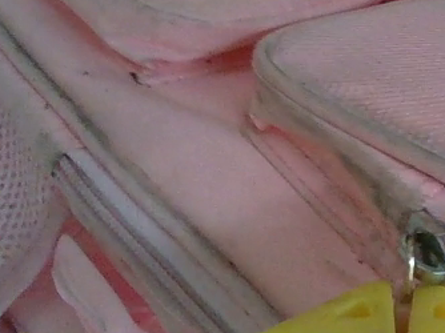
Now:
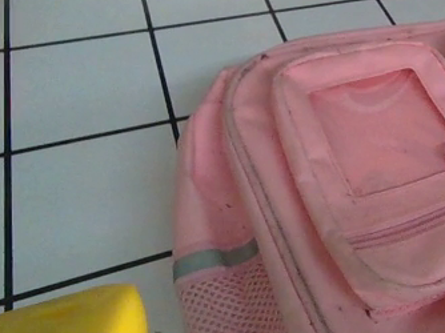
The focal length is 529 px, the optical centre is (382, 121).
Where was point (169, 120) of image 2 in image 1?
out of view
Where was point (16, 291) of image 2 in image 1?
out of view
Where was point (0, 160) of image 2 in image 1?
out of view
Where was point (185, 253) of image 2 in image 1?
out of view
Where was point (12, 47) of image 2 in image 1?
out of view
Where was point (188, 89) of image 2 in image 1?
out of view
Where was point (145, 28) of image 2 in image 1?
out of view
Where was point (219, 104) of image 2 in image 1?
out of view
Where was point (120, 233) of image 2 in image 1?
out of view
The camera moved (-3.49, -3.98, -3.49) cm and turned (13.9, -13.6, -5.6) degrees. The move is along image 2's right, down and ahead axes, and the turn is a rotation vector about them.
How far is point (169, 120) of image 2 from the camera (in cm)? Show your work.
Match in image 1: out of view, so can't triangulate
Estimated depth ≈ 36.5 cm
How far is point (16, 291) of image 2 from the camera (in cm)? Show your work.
Match in image 1: out of view, so can't triangulate
Estimated depth ≈ 27.7 cm
